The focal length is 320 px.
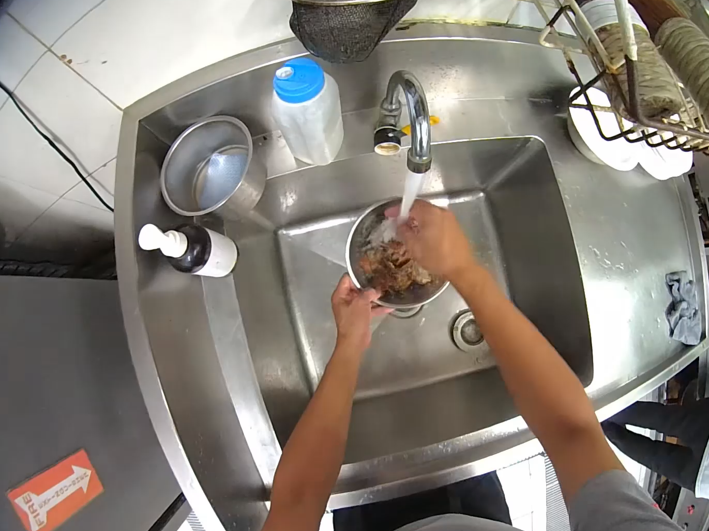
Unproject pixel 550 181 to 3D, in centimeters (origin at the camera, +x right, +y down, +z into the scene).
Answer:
(37.5, -17.7, 52.5)

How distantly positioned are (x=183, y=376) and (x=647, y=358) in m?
0.886

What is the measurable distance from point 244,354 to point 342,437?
0.678 feet

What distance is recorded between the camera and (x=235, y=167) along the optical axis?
0.473 m

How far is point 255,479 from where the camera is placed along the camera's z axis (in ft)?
1.452

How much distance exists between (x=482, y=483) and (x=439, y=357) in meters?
0.373

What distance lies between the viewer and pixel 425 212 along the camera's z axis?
0.400 metres

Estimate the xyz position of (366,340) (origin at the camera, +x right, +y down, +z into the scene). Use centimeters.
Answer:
(1.7, 11.8, 49.2)

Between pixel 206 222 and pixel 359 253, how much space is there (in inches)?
10.92

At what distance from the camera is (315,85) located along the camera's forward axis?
1.084 ft

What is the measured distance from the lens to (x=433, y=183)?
2.692 feet

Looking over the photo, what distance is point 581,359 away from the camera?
0.498 metres

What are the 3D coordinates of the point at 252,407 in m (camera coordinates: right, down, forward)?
(-0.179, 0.233, 0.480)

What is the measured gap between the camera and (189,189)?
19.33 inches

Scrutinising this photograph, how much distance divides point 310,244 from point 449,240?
20.98 inches

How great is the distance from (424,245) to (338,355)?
0.212 meters

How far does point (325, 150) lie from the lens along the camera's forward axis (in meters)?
0.466

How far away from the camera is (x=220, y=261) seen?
0.441 m
